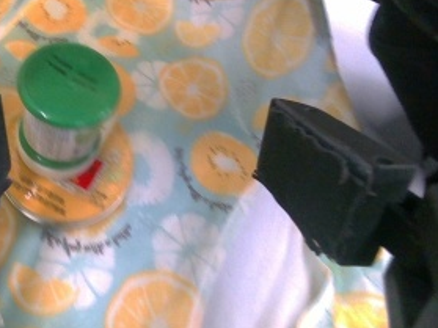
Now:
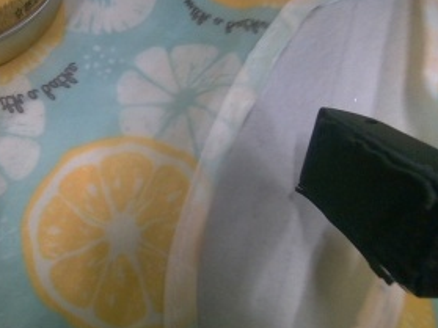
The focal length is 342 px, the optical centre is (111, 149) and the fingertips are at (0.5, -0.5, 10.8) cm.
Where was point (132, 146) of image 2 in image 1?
[162, 276]
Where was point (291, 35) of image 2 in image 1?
[244, 218]
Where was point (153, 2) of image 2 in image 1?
[170, 186]
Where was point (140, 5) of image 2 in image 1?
[164, 188]
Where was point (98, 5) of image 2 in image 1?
[140, 187]
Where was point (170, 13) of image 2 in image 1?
[179, 193]
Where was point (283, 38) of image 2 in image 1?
[240, 220]
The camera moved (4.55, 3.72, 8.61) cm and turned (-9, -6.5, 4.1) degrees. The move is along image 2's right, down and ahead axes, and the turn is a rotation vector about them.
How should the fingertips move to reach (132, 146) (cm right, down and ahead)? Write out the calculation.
Same point in image 1: (162, 276)
Lens distortion: small
With the camera's turn undone = (162, 276) rotated by (9, 6.5, -4.1) degrees = (206, 215)
Parallax in x = 206 - 132 = 74 px
Pixels from centre = 206 - 111 = 95 px
Depth = (focal length · move right - pixels from centre · move ahead) / parallax = (342 · 4.55 - 95 · 8.61) / 74 = (1556.1 - 817.95) / 74 = 738.15 / 74 = 10.0 cm
Right of the camera = (x - centre x) · depth / focal length = (132 - 111) · 10.0 / 342 = 0.6 cm
Down from the camera = (y - centre y) · depth / focal length = (146 - 149) · 10.0 / 342 = -0.1 cm
Offset = (right, down, depth) - fingertips = (0.6, -0.1, 10.0) - (0.5, -0.5, 10.8) = (0.1, 0.4, -0.8) cm
Is that point where the fingertips would close? yes
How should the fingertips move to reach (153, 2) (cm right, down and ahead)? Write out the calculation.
Same point in image 1: (170, 186)
Lens distortion: small
With the camera's turn undone = (170, 186) rotated by (9, 6.5, -4.1) degrees = (211, 127)
Parallax in y = 127 - 2 = 125 px
Pixels from centre = 127 - 149 = -22 px
Depth = (focal length · move down - pixels from centre · move ahead) / parallax = (342 · 3.72 - (-22) · 8.61) / 125 = (1272.24 - (-189.42)) / 125 = 1461.66 / 125 = 11.7 cm
Right of the camera = (x - centre x) · depth / focal length = (153 - 111) · 11.7 / 342 = 1.4 cm
Down from the camera = (y - centre y) · depth / focal length = (2 - 149) · 11.7 / 342 = -5.0 cm
Offset = (right, down, depth) - fingertips = (1.4, -5.0, 11.7) - (0.5, -0.5, 10.8) = (0.9, -4.5, 0.9) cm
Is that point where the fingertips would close? no
